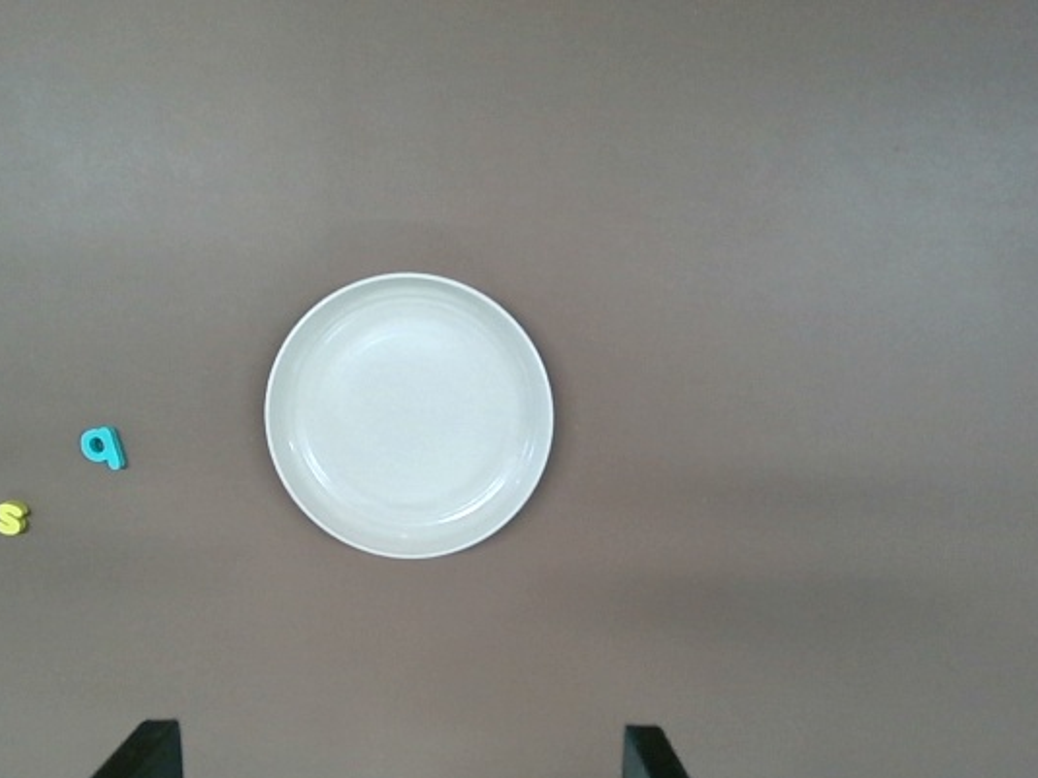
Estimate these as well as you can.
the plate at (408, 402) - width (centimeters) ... 19.9
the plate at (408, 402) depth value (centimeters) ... 53.4
